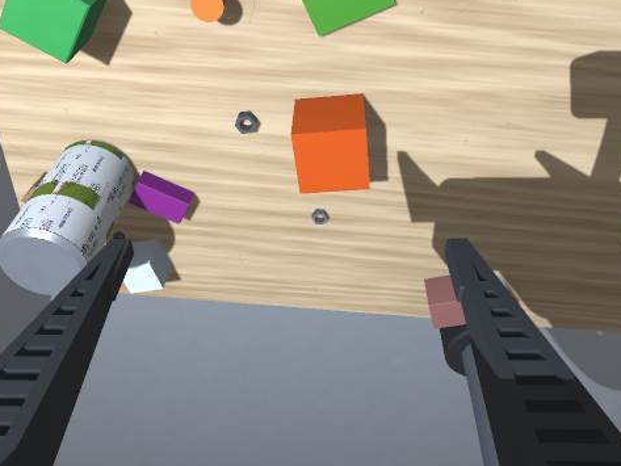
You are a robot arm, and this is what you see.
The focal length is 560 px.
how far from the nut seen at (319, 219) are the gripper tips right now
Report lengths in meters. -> 0.376
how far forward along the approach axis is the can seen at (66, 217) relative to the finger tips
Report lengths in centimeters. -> 20.2
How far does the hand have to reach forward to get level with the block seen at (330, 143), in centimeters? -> 24.3
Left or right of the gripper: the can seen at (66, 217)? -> left
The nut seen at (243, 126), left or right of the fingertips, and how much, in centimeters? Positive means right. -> -5.4
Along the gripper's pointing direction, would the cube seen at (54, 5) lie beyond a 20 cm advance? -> Yes.
